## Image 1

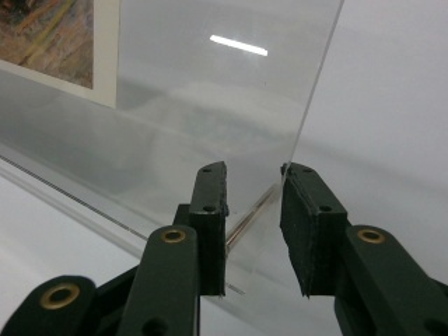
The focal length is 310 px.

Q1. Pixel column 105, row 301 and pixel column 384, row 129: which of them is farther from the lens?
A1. pixel column 384, row 129

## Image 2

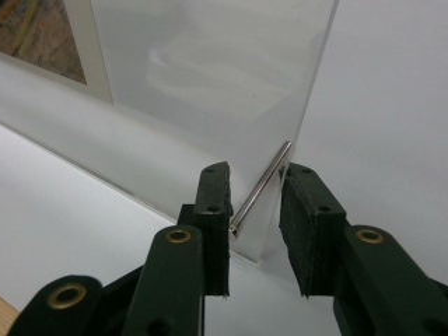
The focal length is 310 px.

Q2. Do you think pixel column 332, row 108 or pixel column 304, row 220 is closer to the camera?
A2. pixel column 304, row 220

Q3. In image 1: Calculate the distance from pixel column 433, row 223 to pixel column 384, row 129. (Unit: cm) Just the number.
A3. 6.4

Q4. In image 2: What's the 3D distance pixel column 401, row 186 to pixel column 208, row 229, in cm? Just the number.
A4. 12.2

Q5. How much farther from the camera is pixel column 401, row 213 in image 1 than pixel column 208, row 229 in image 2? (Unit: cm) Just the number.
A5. 8.0

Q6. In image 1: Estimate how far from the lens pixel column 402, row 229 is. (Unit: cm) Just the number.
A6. 15.3

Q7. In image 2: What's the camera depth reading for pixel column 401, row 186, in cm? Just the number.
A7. 15.4

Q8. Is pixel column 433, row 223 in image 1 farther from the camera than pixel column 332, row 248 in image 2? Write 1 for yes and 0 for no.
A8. 1

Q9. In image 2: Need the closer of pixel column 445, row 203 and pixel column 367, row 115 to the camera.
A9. pixel column 445, row 203

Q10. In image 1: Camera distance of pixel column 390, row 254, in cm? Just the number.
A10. 6.4

